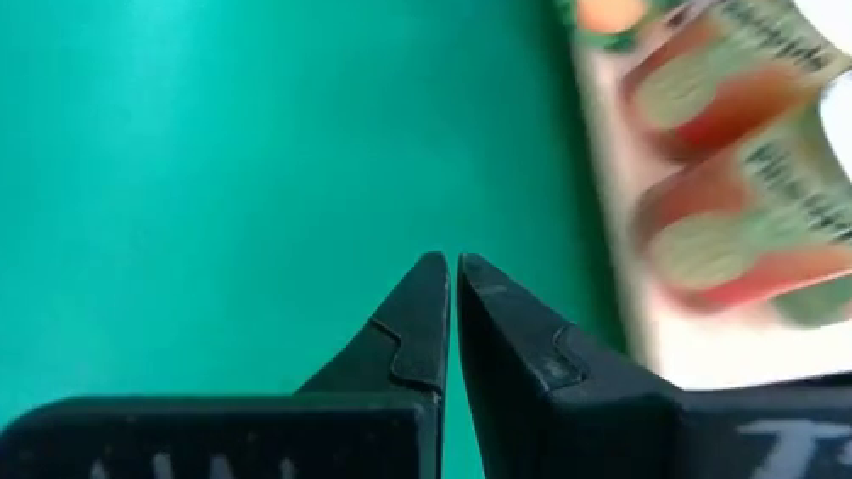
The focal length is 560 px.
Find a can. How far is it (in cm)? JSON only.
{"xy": [818, 201], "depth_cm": 18.3}
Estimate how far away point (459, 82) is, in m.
0.317
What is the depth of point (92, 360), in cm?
18.9
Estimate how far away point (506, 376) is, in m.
0.071
